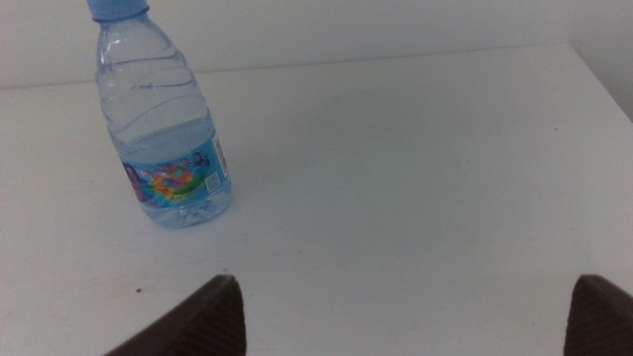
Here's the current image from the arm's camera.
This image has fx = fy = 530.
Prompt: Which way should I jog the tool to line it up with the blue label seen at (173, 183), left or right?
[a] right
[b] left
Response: b

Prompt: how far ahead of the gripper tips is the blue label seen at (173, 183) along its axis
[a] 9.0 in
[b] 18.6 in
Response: a

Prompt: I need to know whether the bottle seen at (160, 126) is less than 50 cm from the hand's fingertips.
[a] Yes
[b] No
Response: a

